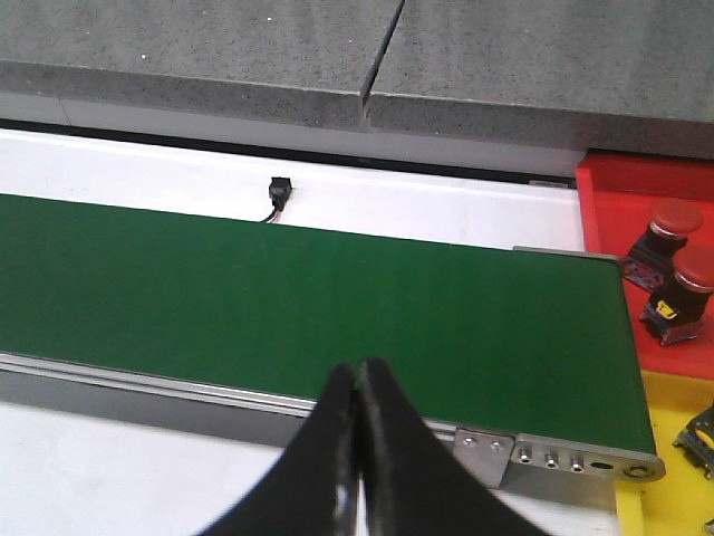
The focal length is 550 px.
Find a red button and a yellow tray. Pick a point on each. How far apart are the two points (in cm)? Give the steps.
Red button: pixel (677, 217), depth ≈ 42.8 cm
Yellow tray: pixel (667, 507), depth ≈ 35.1 cm
Difference in the image plane ≈ 19.6 cm
Depth difference = 42.8 - 35.1 = 7.7 cm
Straight-line distance = sqrt(difference in the image plane^2 + depth difference^2) = sqrt(19.6^2 + 7.7^2) = 21.1 cm
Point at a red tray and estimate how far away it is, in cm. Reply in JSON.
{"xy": [618, 184], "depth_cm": 55.3}
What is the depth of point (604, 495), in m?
0.355
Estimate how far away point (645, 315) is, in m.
0.440
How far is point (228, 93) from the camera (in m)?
0.563
